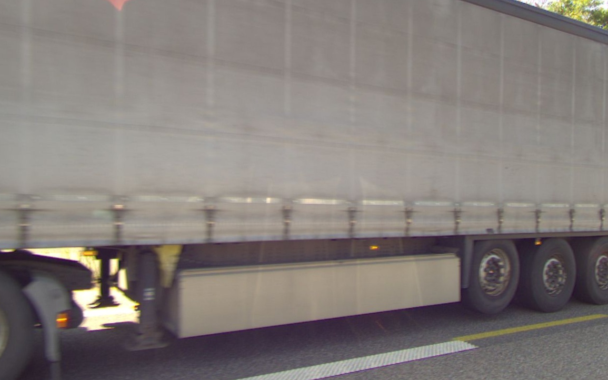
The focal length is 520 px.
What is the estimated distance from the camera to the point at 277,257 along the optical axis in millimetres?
5524

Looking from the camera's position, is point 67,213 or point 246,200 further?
point 246,200

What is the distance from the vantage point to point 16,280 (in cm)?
370

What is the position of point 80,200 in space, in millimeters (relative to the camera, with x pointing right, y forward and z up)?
(-1716, 3926, -78)

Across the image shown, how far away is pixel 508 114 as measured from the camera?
6.72m

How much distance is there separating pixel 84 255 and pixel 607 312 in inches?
264

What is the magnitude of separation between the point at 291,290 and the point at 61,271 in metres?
2.07

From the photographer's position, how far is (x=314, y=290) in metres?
5.20

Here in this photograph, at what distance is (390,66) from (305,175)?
1.57 m

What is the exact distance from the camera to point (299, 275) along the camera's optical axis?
16.8 feet

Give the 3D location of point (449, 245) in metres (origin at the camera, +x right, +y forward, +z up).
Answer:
(1.96, 7.05, -0.71)

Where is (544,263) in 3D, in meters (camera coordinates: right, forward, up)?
(3.38, 7.41, -1.00)

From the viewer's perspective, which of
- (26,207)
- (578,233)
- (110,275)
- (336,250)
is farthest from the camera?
(578,233)

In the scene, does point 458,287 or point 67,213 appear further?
point 458,287

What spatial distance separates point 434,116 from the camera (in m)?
6.05

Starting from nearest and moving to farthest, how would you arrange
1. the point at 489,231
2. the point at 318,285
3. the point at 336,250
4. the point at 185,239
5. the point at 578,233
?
the point at 185,239 → the point at 318,285 → the point at 336,250 → the point at 489,231 → the point at 578,233

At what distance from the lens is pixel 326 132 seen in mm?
5214

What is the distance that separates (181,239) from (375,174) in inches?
88.6

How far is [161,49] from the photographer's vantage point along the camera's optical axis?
4.30 metres

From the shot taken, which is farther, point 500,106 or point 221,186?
point 500,106

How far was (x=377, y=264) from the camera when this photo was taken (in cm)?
568

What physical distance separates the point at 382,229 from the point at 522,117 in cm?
275

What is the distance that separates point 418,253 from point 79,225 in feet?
12.4
